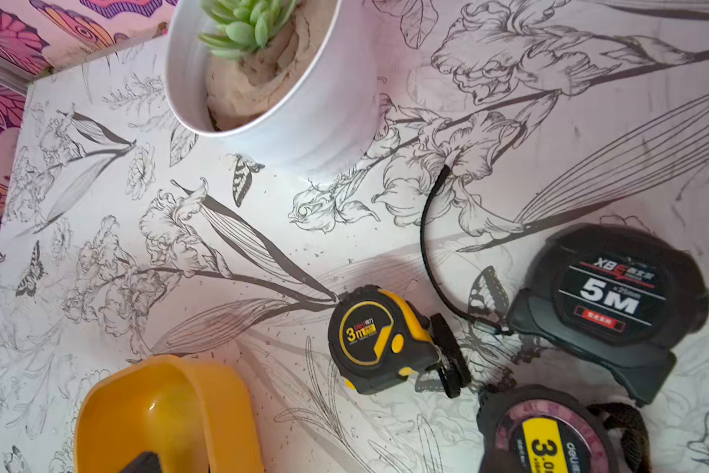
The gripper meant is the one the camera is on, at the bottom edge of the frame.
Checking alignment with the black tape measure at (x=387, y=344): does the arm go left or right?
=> right
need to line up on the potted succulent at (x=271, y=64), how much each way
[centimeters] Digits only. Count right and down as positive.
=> (-3.1, -10.4)
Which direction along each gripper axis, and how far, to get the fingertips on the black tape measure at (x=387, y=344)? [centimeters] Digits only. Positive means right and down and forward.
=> (3.9, 3.8, 10.7)
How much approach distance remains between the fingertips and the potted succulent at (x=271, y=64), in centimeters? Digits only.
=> 16.4
